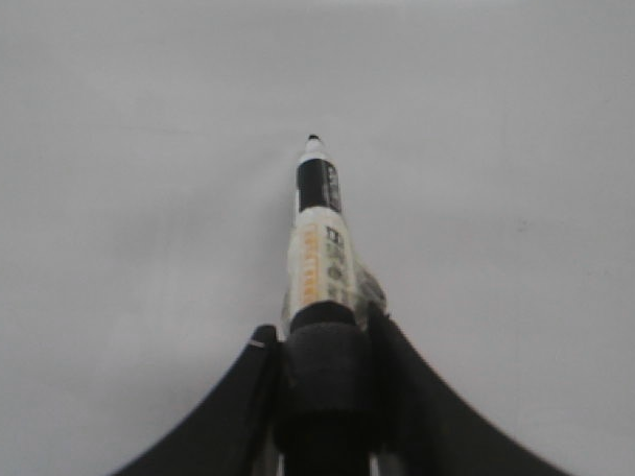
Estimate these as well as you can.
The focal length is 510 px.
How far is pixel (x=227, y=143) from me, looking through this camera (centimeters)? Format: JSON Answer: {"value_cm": 21.3}
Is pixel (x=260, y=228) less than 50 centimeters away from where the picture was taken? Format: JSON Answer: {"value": true}
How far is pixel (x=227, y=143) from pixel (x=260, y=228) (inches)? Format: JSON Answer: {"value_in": 1.5}
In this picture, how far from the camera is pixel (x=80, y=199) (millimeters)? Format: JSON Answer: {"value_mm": 227}
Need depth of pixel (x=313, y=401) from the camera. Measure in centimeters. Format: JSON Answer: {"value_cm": 9.4}
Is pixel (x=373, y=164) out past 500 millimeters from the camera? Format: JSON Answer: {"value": false}
